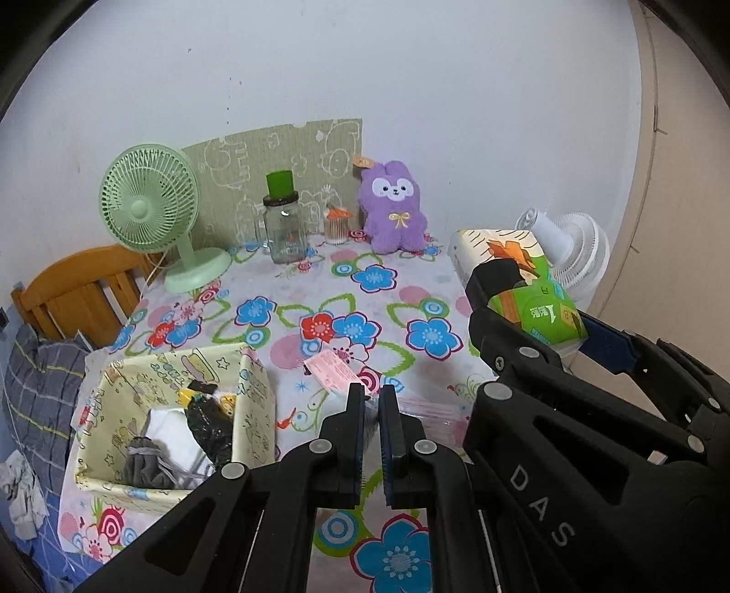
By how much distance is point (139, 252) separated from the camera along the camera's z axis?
395mm

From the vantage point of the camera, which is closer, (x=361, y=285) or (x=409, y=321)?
(x=409, y=321)

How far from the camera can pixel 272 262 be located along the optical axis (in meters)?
0.564

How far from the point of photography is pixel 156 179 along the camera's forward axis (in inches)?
12.38

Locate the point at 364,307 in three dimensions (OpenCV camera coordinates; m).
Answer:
(-0.005, -0.017, 0.441)

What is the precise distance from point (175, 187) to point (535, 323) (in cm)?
50.4

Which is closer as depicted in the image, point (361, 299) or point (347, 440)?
point (347, 440)

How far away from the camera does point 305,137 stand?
1.695 feet

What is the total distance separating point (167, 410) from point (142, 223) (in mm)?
317

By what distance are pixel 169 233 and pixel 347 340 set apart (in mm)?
374

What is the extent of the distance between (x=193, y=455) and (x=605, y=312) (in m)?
1.415

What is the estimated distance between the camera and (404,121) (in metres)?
0.525

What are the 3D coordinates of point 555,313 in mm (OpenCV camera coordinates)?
(86, -3, 108)

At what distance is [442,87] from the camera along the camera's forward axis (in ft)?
1.553

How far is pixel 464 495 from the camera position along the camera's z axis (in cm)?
5.2

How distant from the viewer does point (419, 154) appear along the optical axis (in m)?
0.584

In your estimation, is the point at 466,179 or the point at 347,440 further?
the point at 466,179

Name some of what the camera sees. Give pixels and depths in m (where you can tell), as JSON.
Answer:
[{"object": "green cap", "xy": [280, 184], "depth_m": 0.464}, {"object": "clear plastic bag", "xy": [429, 413]}, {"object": "cream fabric basket", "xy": [256, 379], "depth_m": 0.244}, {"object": "small swab jar", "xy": [336, 226], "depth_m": 0.587}, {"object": "wooden chair", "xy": [78, 292]}, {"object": "purple plush bunny", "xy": [395, 210], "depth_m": 0.542}]
